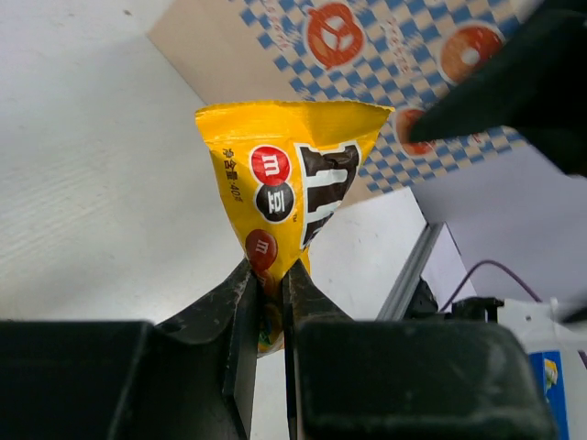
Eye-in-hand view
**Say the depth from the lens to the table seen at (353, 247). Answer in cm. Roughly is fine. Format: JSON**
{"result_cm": 53}

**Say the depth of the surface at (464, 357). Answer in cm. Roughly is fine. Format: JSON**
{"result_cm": 3}

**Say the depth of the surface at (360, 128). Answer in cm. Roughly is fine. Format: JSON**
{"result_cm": 12}

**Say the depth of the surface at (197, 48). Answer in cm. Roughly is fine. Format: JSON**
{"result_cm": 34}

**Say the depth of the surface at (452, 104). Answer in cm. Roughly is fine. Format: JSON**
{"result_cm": 15}

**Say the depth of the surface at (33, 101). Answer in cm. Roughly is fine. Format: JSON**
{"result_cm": 27}

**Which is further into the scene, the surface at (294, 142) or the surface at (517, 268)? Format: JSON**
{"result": "surface at (517, 268)"}

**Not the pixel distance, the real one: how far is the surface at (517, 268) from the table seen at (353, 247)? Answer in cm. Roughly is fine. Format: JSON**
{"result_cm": 45}

